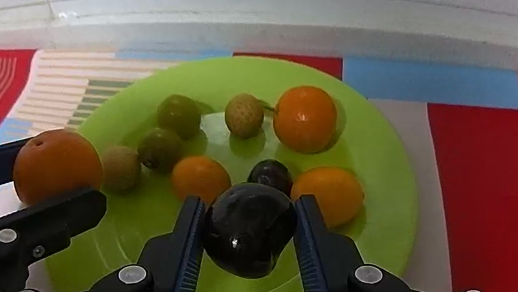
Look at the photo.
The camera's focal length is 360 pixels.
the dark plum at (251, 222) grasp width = 0.026 m
